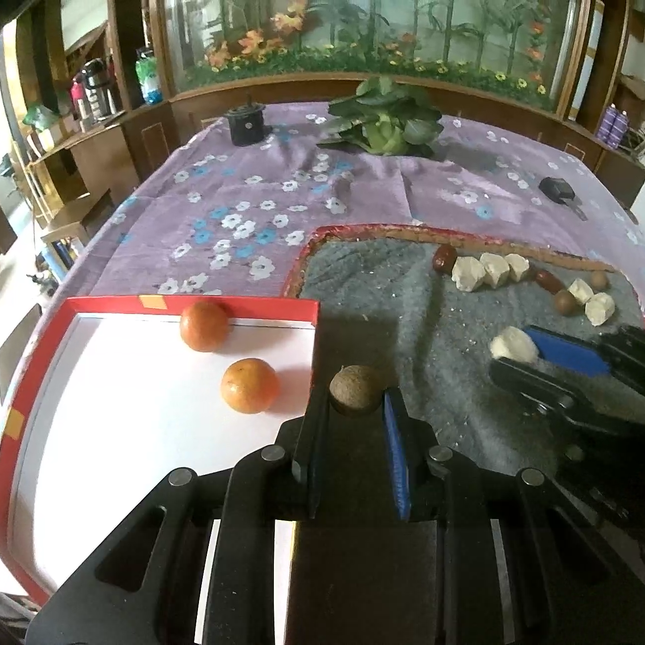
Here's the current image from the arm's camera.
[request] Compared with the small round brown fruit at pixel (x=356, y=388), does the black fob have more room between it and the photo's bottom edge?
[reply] Yes.
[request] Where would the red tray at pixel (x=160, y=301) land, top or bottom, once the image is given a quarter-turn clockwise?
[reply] Top.
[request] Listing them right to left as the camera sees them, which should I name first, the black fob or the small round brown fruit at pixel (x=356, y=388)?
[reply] The black fob.
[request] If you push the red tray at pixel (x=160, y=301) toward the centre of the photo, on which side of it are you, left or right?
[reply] Left.
